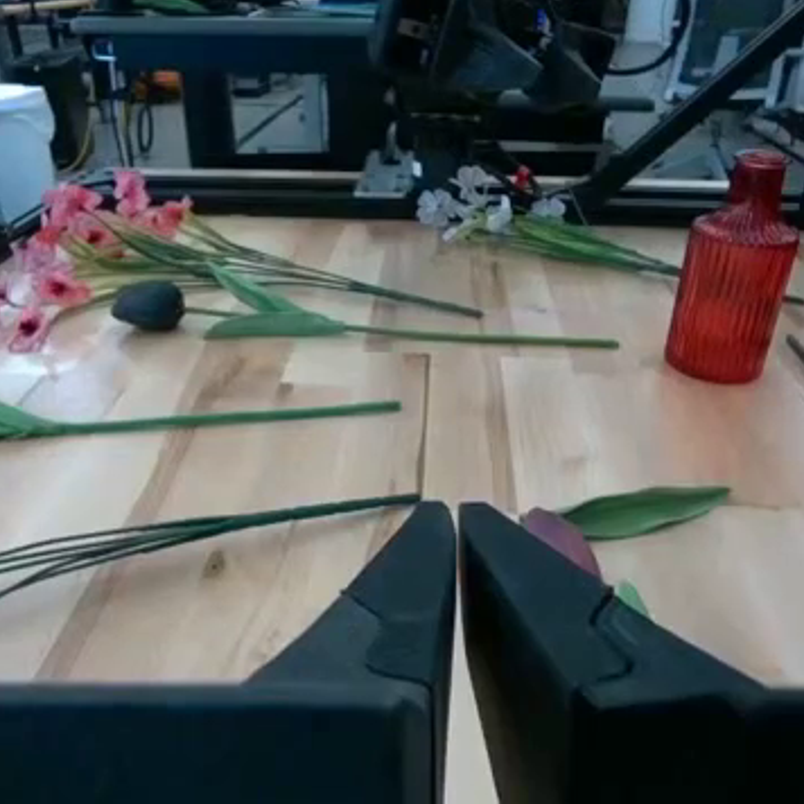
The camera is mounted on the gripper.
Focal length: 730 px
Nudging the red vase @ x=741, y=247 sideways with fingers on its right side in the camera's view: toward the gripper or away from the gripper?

toward the gripper

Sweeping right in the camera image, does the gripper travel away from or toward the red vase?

toward

